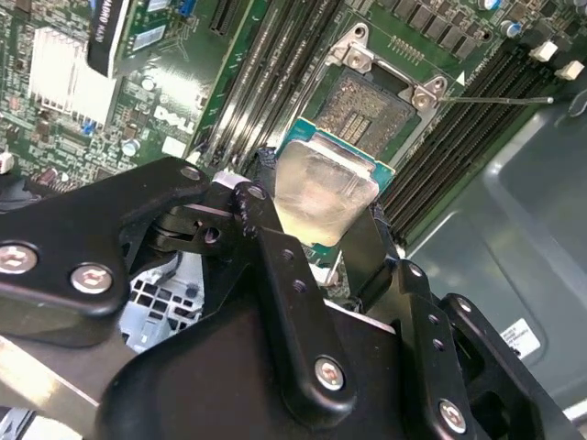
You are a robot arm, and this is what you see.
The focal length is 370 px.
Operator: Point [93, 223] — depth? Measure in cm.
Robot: Maybe 7.1 centimeters.
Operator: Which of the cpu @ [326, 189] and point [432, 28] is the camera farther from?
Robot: I'd go with point [432, 28].
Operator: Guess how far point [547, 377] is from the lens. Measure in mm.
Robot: Estimated at 154 millimeters.
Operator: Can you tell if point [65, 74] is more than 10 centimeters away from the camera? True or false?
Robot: true
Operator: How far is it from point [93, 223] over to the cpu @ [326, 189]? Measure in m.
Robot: Roughly 0.091 meters.
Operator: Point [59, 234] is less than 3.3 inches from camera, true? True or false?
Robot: true
